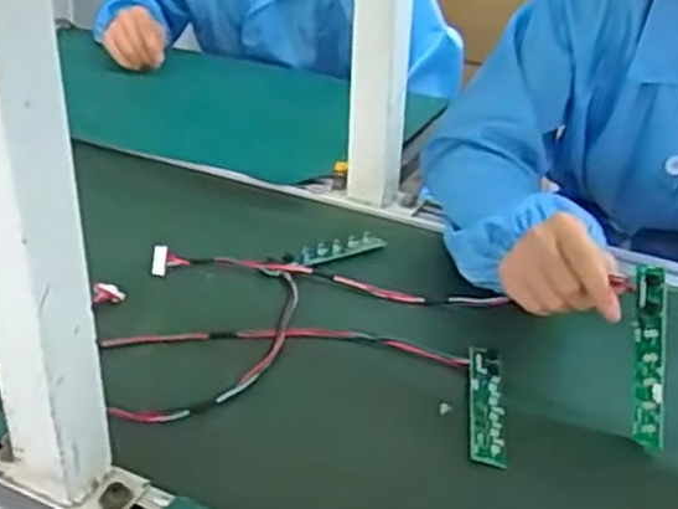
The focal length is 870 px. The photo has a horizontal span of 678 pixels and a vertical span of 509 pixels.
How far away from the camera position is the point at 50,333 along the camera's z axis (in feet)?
1.473

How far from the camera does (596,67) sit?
87.4 centimetres

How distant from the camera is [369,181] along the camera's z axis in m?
0.818

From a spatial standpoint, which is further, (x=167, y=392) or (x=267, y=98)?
(x=267, y=98)

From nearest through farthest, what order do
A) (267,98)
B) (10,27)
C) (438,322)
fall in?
(10,27) → (438,322) → (267,98)

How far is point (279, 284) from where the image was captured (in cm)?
71.7

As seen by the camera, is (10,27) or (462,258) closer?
(10,27)

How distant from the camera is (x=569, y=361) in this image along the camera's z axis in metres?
0.624

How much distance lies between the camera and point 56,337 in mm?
454

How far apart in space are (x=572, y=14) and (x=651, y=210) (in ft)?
0.741

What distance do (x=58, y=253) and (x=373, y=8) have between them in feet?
1.371

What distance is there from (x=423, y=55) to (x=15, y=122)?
87.6 cm

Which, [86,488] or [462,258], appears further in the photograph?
[462,258]

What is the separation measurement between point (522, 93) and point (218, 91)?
46.4 centimetres

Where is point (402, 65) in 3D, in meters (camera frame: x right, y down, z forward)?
(0.056, -0.168, 0.777)

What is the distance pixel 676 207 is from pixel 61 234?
2.263 feet

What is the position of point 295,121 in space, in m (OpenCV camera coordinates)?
(-0.056, -0.171, 1.116)

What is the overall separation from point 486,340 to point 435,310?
0.051 meters

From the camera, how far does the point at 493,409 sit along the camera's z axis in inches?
23.50

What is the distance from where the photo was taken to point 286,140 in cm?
105.0

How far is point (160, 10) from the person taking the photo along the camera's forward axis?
128.0cm

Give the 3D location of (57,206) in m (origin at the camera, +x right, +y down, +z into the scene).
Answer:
(-0.139, -0.024, 0.428)

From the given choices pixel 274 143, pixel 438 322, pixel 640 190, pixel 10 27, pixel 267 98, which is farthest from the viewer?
pixel 267 98
